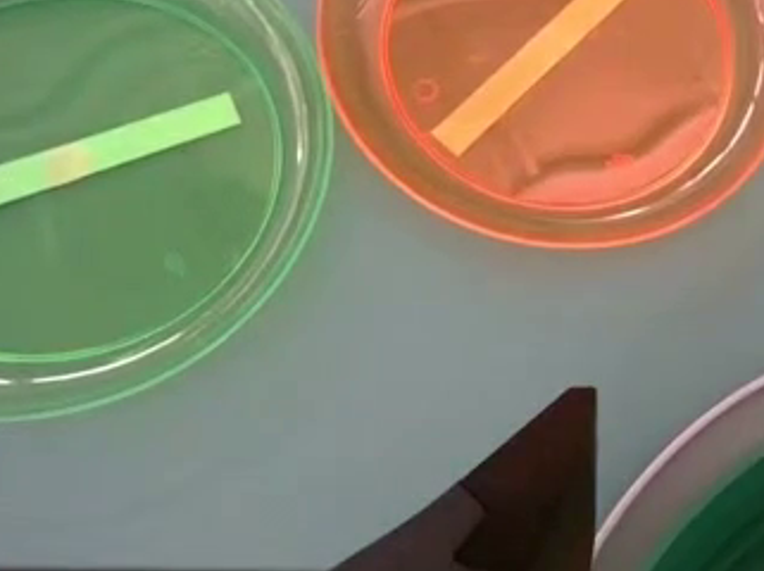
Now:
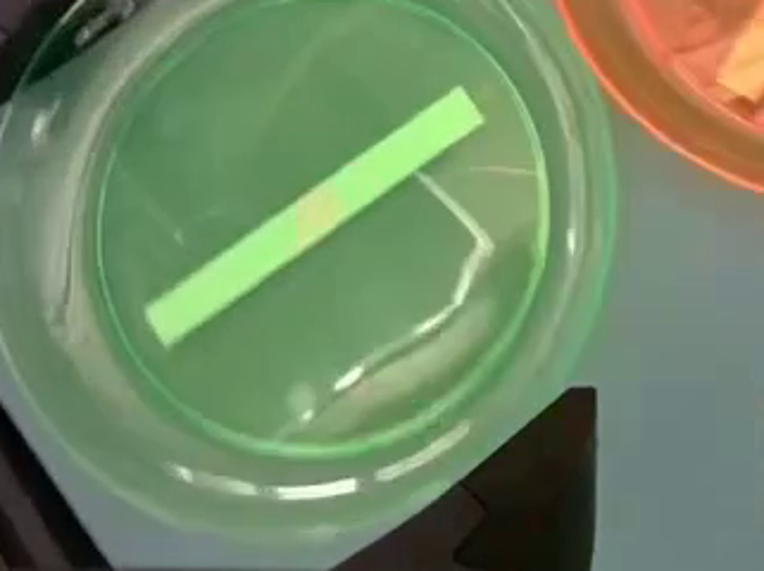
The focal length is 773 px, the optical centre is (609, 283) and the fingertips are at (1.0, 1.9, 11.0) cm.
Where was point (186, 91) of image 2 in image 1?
out of view
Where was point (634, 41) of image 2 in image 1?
[375, 92]
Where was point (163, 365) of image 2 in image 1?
out of view
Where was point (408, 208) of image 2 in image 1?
[153, 174]
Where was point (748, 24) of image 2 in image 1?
[463, 101]
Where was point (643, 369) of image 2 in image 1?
[318, 342]
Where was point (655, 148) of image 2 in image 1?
[372, 171]
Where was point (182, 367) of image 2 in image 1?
out of view
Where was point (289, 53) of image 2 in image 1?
[79, 32]
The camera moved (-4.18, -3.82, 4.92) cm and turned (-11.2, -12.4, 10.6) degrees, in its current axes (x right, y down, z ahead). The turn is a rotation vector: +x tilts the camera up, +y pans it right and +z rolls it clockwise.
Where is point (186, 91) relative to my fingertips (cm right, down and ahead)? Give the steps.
Match in image 1: out of view, so can't triangulate
Estimated depth ≈ 20.0 cm
Right of the camera ≈ -11.1 cm
Down from the camera ≈ -5.0 cm
From the fingertips = (right, down, depth) − fingertips = (-11.1, -5.0, 20.0) − (1.0, 1.9, 11.0) = (-12.1, -6.9, 9.0) cm
If I closed now, would that point be between the fingertips? no
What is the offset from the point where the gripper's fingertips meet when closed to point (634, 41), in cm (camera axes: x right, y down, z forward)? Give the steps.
Match in image 1: (375, 92)
Lens distortion: small
Without the rotation = (375, 92) rotated by (11.2, 12.4, -10.6) degrees = (494, -32)
Parallax in x = 494 − 634 = -140 px
Pixels from centre = 494 − 609 = -115 px
Depth = (focal length × move right − pixels from centre × move ahead) ÷ parallax = (773 × (-4.18) − (-115) × 4.92) ÷ (-140) = (-3231.14 − (-565.8)) ÷ (-140) = -2665.34 ÷ (-140) = 19.0 cm
Right of the camera = (x − centre x) × depth ÷ focal length = (634 − 609) × 19.0 ÷ 773 = 0.6 cm
Down from the camera = (y − centre y) × depth ÷ focal length = (41 − 283) × 19.0 ÷ 773 = -5.9 cm
From the fingertips = (right, down, depth) − fingertips = (0.6, -5.9, 19.0) − (1.0, 1.9, 11.0) = (-0.4, -7.8, 8.0) cm
If I closed now, would that point be between the fingertips? no
